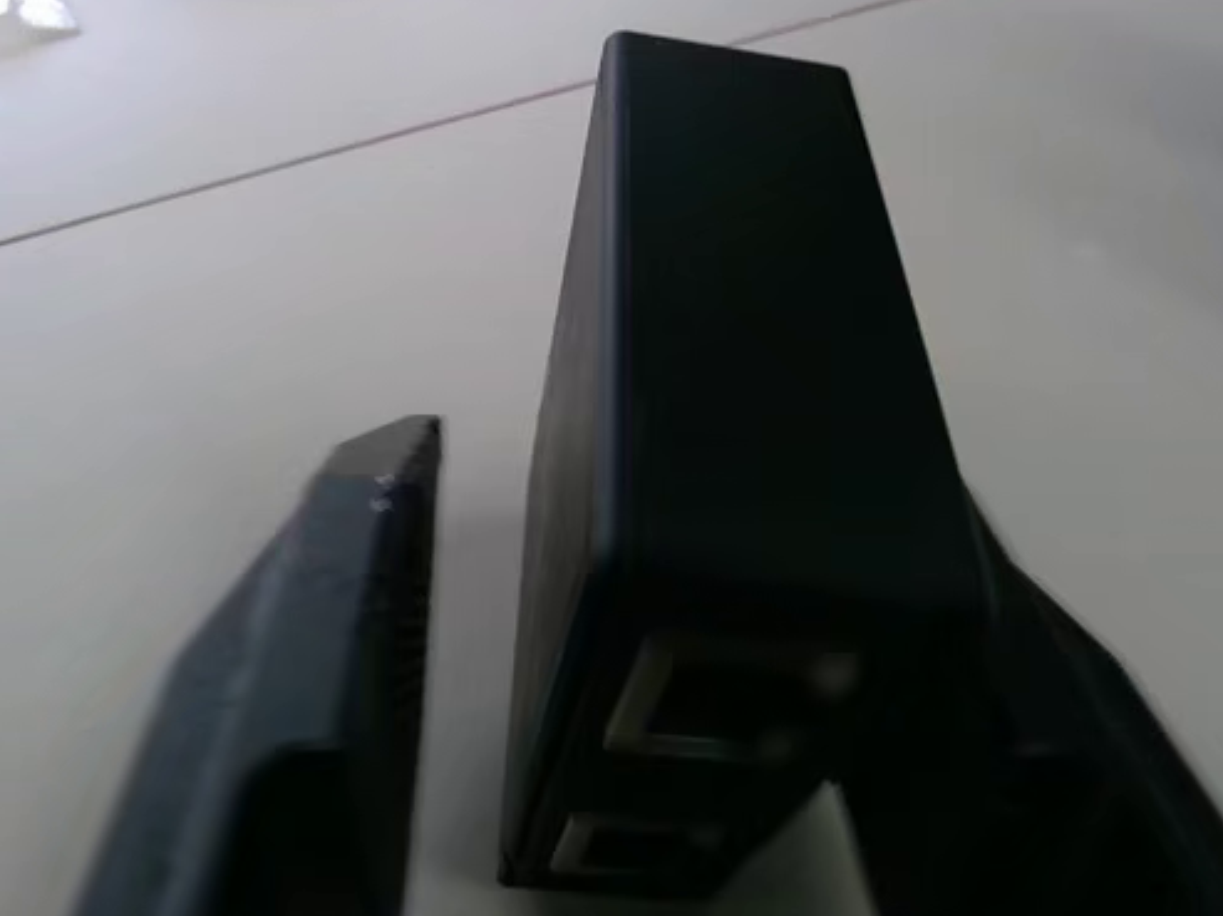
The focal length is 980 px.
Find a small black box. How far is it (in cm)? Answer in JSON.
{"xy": [752, 547], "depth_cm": 6.1}
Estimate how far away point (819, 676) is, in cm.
6.7
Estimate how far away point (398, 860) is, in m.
0.070
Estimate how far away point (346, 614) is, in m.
0.063
